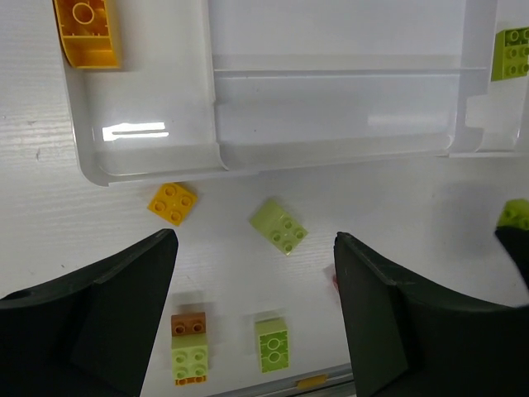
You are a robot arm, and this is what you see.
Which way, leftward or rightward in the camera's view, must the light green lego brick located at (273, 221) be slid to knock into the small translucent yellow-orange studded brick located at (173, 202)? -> Leftward.
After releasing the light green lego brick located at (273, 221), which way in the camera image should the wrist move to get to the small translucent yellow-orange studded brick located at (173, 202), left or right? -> Left.
